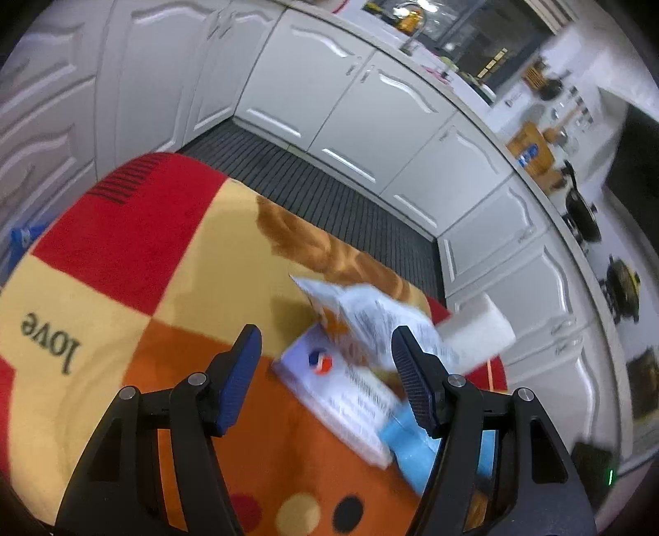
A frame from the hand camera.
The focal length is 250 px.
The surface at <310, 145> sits 1197 millimetres from the camera.
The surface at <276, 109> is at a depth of 1069 millimetres.
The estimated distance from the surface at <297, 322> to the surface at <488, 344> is 158 millimetres.
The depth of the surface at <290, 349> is 153 millimetres.
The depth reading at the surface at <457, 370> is 203 millimetres.
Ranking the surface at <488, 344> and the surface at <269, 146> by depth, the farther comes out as the surface at <269, 146>.
